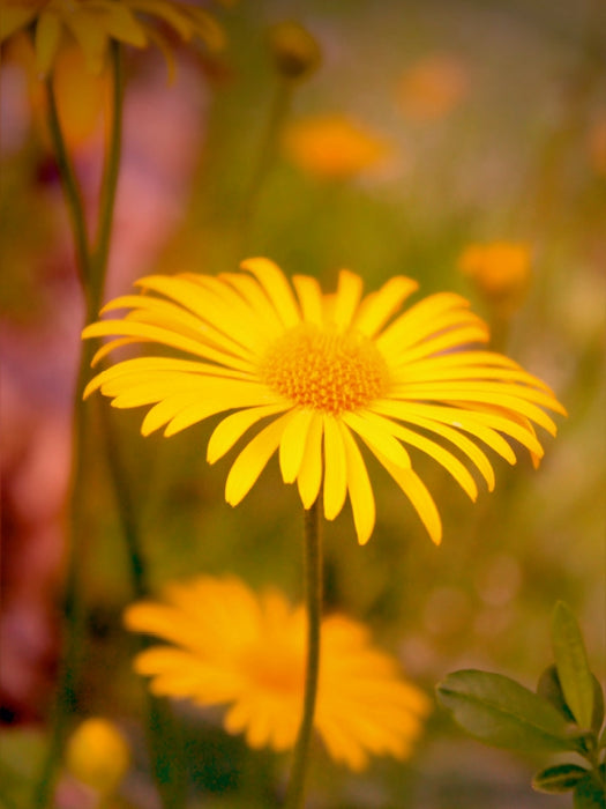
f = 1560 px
Operator: By what amount is the green blurred stem at 109,186 deeper than the green leaf at 505,712?
[1] 32 millimeters
[2] 15 millimeters
[3] 7 millimeters
[4] 4 millimeters
Robot: 1
Operator: So how far away from us is the green stem at 312,653 in this picture?
[1] 46 millimeters
[2] 183 millimeters
[3] 91 millimeters
Robot: 2
Operator: In three-dimensional space, how far apart are the green blurred stem at 109,186 and the green stem at 312,653?
[1] 14 millimeters
[2] 39 millimeters
[3] 66 millimeters
[4] 23 millimeters
Robot: 3
Operator: Estimate the distance that separates the yellow petal at 163,340 and the green leaf at 505,712.
[1] 60 millimeters
[2] 94 millimeters
Robot: 1
Operator: How much distance separates the camera from the yellow petal at 163,340?
[1] 610 millimeters
[2] 105 millimeters
[3] 189 millimeters
[4] 339 millimeters
Robot: 3
Operator: What's the distance from my viewpoint to the point at 342,342?
[1] 109 millimeters
[2] 58 millimeters
[3] 205 millimeters
Robot: 3
Operator: What's the straight distance from the point at 342,342 over to the point at 244,346, in mm?
Robot: 13 millimeters.
Operator: Tell me the distance between the camera and the point at 259,334.
[1] 207 millimeters
[2] 332 millimeters
Robot: 1
